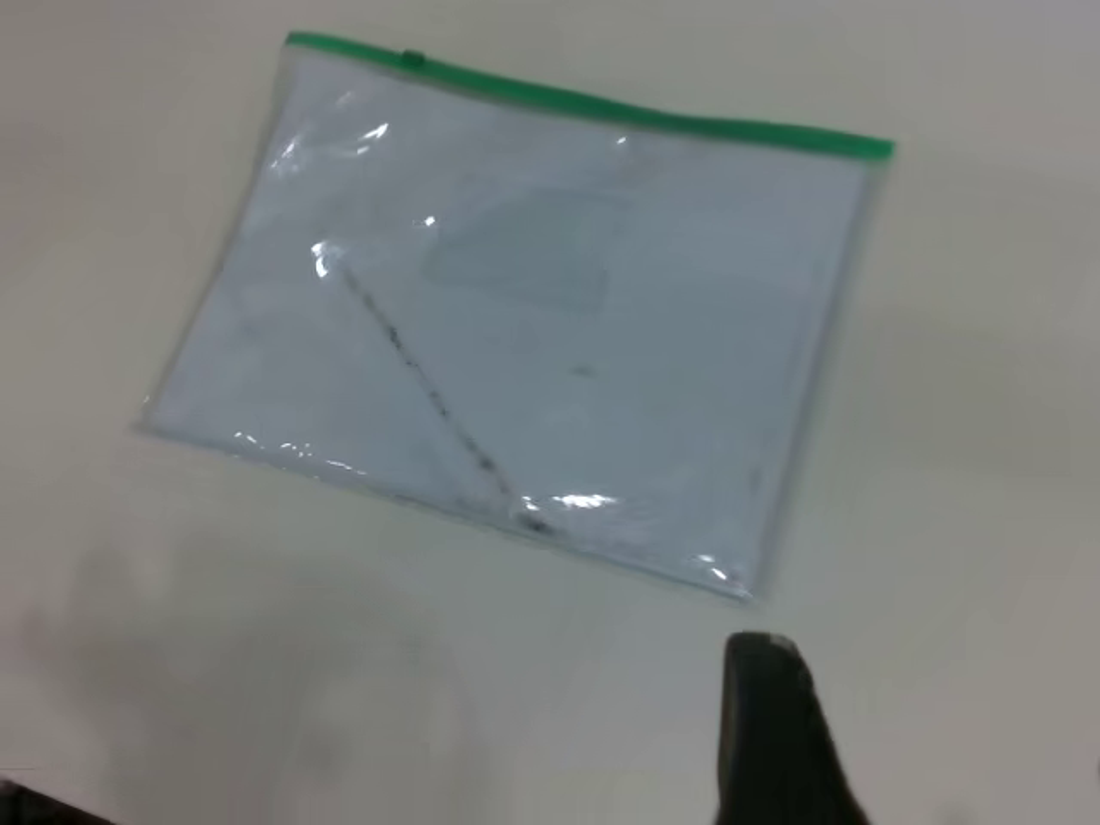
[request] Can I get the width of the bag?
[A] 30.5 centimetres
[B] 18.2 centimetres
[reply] A
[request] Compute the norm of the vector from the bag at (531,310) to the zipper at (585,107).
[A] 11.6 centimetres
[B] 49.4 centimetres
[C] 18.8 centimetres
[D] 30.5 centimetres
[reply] A
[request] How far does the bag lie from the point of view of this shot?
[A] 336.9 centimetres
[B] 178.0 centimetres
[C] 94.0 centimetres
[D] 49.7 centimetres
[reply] D
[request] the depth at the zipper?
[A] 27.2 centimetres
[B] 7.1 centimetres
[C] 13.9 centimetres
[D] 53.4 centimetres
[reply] D
